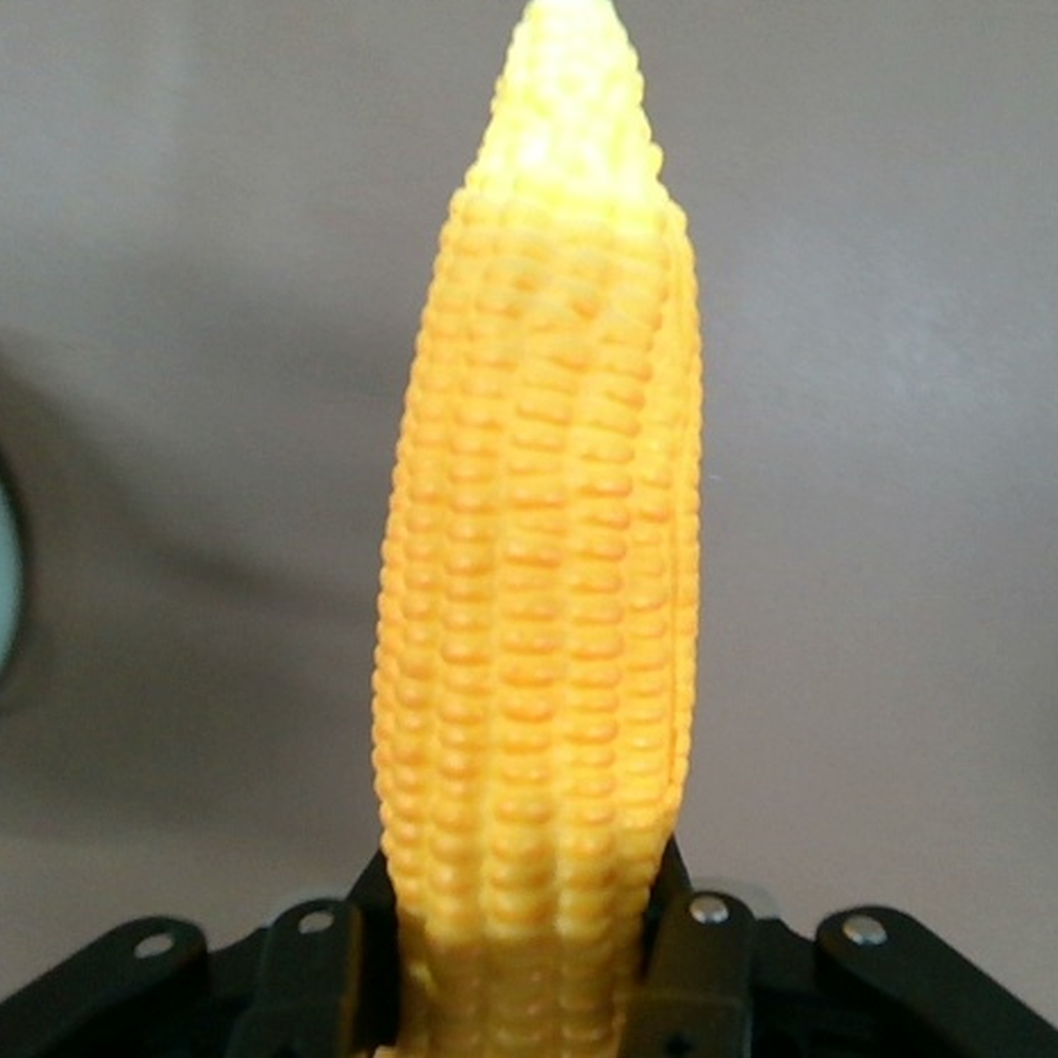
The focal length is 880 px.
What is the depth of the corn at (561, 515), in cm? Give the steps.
Actual span ≈ 4.2 cm
Edge pixels: (391, 505), (697, 523)
Span in pixels = sqrt((697 - 391)^2 + (523 - 505)^2) = 307 px
Distance from the camera = focal length * actual span / span in pixels = 880 * 4.2 / 307 = 12.0 cm
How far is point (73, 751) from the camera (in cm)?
46.4
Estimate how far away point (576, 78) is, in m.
0.12
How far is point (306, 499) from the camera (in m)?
0.43
